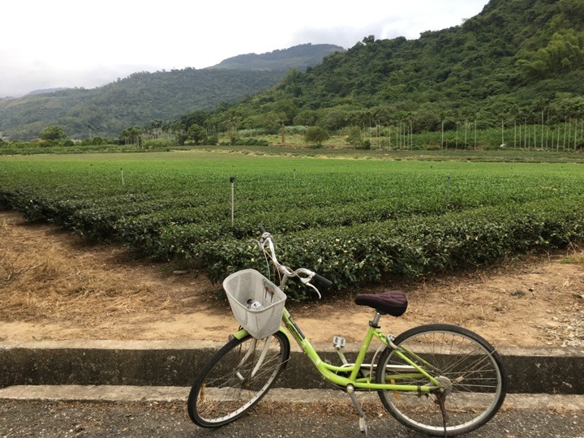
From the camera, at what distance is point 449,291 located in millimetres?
5574

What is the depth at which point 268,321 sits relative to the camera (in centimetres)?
267

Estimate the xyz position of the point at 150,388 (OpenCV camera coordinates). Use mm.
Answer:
(-1140, 1362, 3412)

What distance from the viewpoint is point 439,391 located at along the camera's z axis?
2840mm

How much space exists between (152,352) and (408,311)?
2.80 m

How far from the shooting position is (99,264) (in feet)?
24.3

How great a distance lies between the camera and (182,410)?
10.2 feet

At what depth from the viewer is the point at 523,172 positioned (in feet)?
83.7

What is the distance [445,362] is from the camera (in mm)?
3215

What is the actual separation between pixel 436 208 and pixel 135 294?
7393 mm

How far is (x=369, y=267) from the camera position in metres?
5.32

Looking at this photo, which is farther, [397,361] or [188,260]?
[188,260]

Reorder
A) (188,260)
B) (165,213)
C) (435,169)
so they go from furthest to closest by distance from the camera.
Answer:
(435,169) > (165,213) > (188,260)

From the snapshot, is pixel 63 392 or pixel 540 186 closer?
pixel 63 392

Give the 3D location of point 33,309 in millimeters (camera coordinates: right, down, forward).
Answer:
(-3005, 1052, 4930)

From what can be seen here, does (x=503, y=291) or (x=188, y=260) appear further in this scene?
(x=188, y=260)

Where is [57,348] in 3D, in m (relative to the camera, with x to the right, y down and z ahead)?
(-2.00, 1.10, 3.61)

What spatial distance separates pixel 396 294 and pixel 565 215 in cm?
671

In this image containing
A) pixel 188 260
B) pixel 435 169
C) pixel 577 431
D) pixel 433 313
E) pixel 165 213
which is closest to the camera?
pixel 577 431

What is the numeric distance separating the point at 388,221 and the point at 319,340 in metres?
3.98

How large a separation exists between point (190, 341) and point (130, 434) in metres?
0.95

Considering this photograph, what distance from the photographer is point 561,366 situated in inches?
135

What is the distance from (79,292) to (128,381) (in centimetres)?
264
